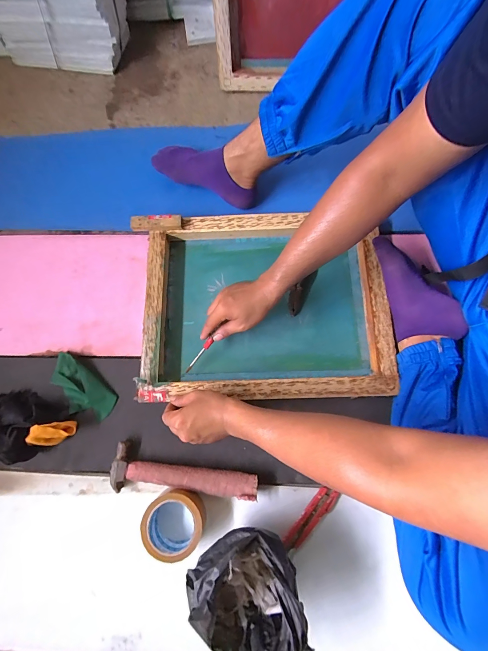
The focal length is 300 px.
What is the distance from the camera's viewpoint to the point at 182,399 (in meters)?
0.522

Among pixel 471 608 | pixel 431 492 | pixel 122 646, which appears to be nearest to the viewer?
pixel 431 492

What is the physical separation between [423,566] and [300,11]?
0.965m

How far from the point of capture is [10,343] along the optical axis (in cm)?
61.3

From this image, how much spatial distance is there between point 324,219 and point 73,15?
78.1cm

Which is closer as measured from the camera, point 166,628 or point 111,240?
point 166,628

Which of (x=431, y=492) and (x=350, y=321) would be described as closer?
(x=431, y=492)

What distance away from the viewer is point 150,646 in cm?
48.5

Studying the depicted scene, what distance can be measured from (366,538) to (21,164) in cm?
105.2

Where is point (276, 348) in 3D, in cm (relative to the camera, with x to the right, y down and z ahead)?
(6.5, 4.7, 60.2)

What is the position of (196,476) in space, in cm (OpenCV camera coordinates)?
(-8.3, 26.3, 52.4)

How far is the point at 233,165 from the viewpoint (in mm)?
578

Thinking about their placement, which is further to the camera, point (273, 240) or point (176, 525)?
point (273, 240)

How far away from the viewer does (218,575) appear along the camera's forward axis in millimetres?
396

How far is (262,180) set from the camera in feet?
2.135

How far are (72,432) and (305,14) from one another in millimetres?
930

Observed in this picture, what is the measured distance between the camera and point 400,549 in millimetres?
446

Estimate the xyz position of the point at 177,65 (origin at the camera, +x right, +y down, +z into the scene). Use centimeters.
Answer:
(-16.6, -64.4, 74.3)

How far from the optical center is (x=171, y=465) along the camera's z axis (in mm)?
548

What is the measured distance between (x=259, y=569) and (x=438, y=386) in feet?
1.320

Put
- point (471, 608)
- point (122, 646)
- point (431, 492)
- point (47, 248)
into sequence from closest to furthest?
point (431, 492) < point (471, 608) < point (122, 646) < point (47, 248)

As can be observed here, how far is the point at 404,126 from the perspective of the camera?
33.9 centimetres

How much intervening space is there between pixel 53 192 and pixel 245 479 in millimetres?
762
